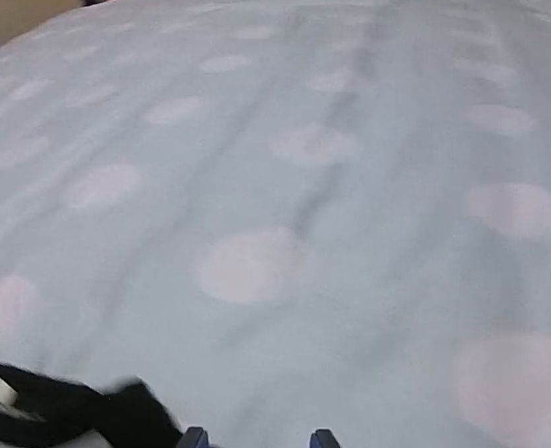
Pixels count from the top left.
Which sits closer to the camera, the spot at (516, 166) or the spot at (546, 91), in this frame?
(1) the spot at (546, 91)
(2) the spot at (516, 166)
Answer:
2
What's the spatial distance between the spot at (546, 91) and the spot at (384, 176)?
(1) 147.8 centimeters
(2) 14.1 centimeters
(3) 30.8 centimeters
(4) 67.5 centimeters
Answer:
3
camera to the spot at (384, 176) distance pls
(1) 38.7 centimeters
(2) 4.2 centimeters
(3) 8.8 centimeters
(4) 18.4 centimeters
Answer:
1
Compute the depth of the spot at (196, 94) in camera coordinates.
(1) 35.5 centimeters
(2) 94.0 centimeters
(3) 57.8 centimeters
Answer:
3
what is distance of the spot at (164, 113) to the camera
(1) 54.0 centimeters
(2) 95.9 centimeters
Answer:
1
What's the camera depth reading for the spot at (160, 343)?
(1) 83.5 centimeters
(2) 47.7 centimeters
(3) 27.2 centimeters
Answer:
3
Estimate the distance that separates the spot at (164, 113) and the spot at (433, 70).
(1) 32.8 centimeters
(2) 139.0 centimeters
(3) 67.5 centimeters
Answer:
1
